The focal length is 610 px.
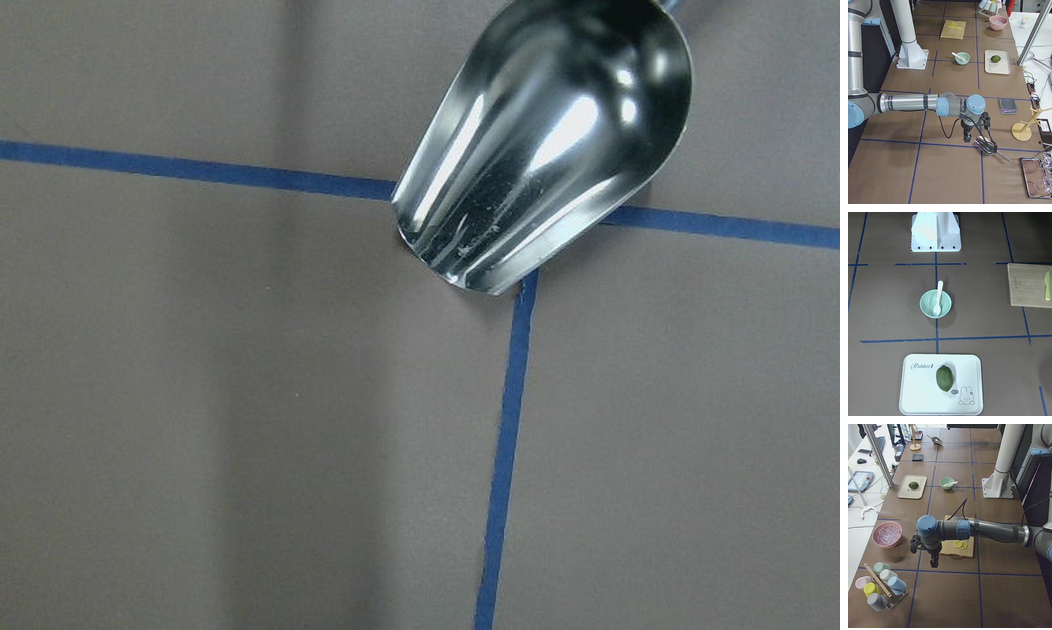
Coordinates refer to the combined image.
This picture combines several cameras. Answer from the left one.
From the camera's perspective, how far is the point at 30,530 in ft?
1.099

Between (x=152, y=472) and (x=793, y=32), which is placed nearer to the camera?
(x=793, y=32)

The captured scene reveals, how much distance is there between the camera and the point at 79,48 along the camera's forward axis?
1.015 ft

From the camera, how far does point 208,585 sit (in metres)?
0.332

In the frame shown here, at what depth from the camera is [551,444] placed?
1.030 feet

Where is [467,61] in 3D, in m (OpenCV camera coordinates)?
(0.020, -0.110, 0.266)

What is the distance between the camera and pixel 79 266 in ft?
1.049

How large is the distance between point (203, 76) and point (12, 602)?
30.9 centimetres

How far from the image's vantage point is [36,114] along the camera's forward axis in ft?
1.030

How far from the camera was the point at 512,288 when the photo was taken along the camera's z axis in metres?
0.308

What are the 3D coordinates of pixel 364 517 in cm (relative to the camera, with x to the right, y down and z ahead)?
(-3.0, 10.9, 32.3)

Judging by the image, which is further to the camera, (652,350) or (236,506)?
(236,506)

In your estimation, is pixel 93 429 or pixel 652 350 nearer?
pixel 652 350

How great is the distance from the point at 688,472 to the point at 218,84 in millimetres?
310

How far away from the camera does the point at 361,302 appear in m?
0.313

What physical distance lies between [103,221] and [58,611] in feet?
0.720

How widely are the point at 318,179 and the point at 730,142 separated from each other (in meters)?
0.204

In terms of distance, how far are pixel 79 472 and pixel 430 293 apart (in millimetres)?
215

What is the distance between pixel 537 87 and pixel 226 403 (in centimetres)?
22.2

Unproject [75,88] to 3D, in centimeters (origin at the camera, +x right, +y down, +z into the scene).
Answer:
(-17.8, -11.6, 31.1)

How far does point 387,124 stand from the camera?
0.996 ft
